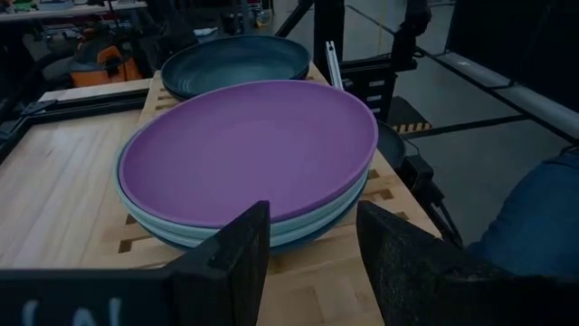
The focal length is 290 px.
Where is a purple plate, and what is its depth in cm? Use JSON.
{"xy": [268, 140], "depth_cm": 27.4}
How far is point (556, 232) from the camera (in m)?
0.508
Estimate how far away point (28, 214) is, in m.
0.477
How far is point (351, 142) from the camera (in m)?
0.234
